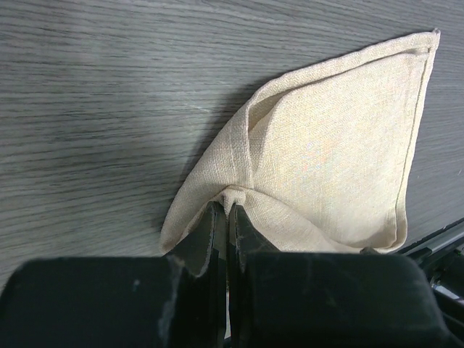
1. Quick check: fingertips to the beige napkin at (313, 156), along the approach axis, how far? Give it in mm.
46mm.
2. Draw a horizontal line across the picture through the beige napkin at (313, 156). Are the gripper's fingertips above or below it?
Below.
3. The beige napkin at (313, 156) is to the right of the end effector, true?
Yes.
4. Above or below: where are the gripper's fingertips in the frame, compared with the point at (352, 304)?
Above.
